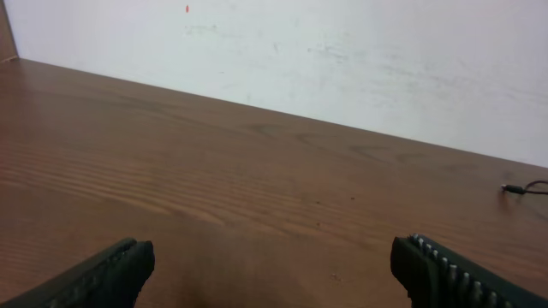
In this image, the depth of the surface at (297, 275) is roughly 28 cm.
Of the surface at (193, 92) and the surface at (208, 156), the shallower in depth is the surface at (208, 156).
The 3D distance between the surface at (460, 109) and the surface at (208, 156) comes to 54 cm.
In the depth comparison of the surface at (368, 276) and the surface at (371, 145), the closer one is the surface at (368, 276).
